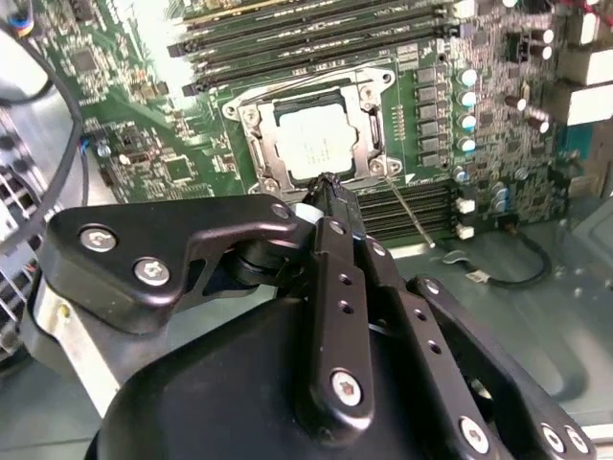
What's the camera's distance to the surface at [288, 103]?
About 225 millimeters.
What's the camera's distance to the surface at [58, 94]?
About 240 millimeters.
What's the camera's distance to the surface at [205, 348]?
About 69 millimeters.
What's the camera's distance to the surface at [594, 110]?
About 201 millimeters.
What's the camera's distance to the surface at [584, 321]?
About 197 millimeters.
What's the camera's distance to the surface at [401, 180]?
About 255 millimeters.
